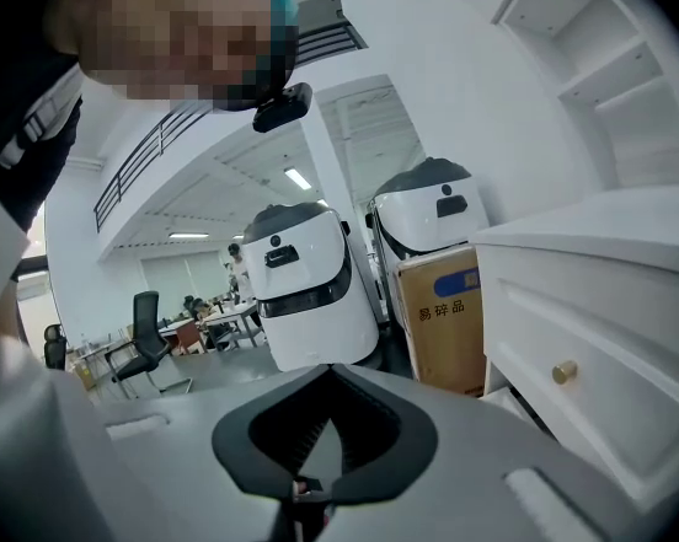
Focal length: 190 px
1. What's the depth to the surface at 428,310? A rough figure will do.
Around 54cm
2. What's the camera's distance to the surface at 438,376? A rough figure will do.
Around 57cm
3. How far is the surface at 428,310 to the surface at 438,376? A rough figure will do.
Around 27cm
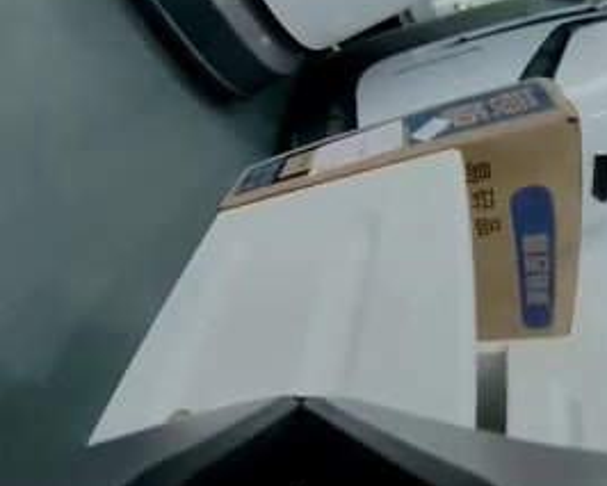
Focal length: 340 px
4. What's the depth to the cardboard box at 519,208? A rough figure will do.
Around 50cm
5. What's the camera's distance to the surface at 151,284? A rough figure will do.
Around 55cm
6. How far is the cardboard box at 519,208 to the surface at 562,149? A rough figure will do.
Around 12cm
